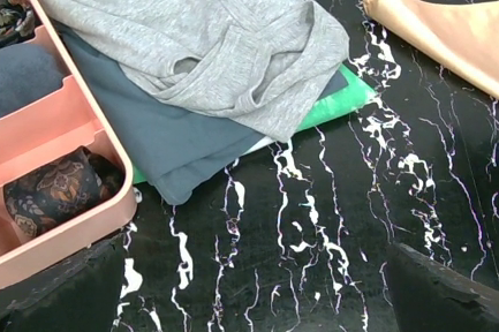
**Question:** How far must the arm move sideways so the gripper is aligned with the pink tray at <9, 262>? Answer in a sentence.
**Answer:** Measured sideways from the fingers, the position of the pink tray at <9, 262> is 7.2in to the left.

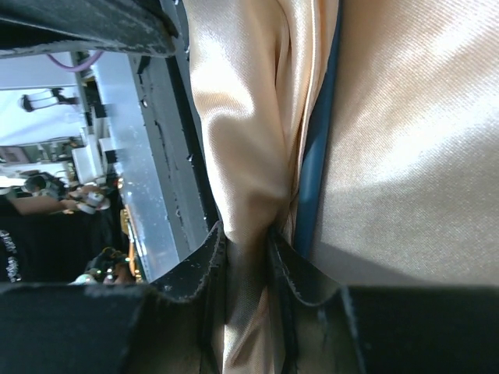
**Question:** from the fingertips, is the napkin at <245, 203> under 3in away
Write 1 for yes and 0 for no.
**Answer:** 1

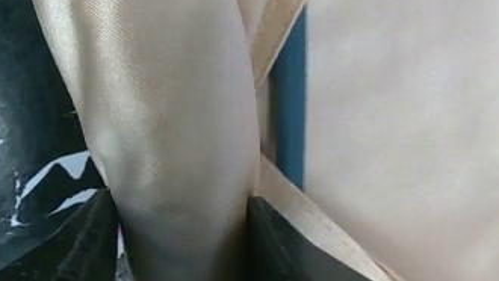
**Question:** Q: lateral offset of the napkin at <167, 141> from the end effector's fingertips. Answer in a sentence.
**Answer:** For the fingers to line up with the napkin at <167, 141>, the hand should shift 0.1in to the left.

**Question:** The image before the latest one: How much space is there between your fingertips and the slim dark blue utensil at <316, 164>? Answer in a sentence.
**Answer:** The slim dark blue utensil at <316, 164> is located 2.1in from the end effector's fingertips.

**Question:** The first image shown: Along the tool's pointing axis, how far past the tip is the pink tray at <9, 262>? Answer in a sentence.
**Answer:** Along the gripper's pointing direction, the pink tray at <9, 262> lies ahead of the fingertips by 3.5in.

